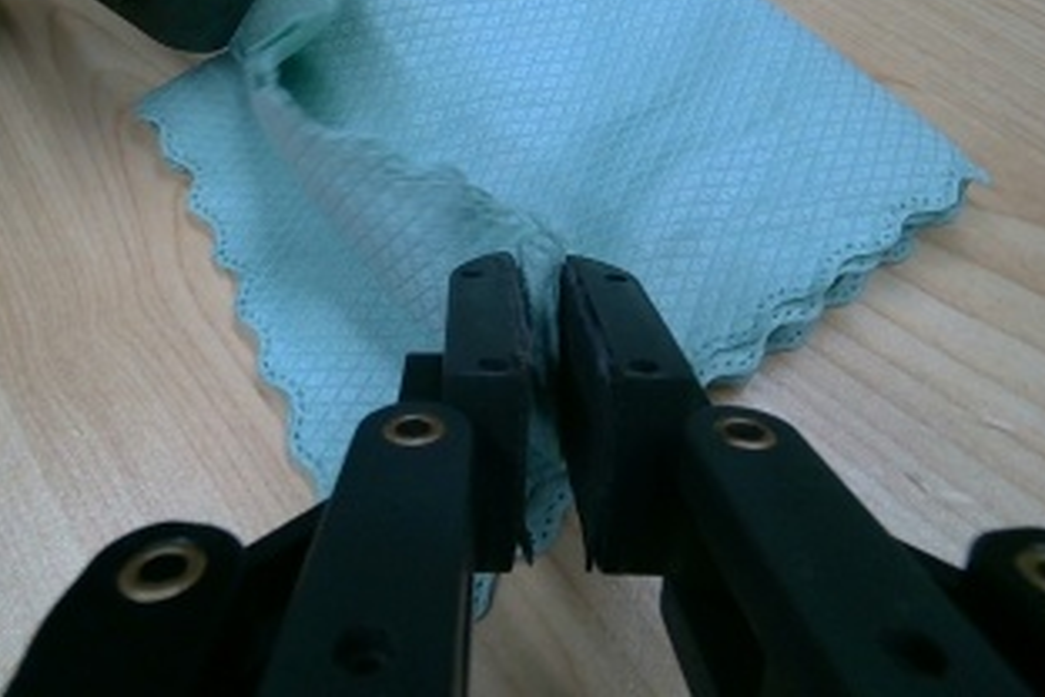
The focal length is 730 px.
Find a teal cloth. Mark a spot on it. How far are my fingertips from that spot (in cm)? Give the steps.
Where the fingertips would meet: pixel (535, 337), depth ≈ 11.2 cm
Teal cloth: pixel (524, 88), depth ≈ 13.7 cm
Ahead = object depth - fingertip depth = 13.7 - 11.2 = 2.5 cm
Right of the fingertips ≈ 0.0 cm
Down from the fingertips ≈ -4.5 cm
Total distance = √(ahead² + right² + down²) = √(2.5² + 0.0² + (-4.5)²) = 5.1 cm
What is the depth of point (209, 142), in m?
0.150
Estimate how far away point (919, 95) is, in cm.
15.0
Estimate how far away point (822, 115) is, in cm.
12.3
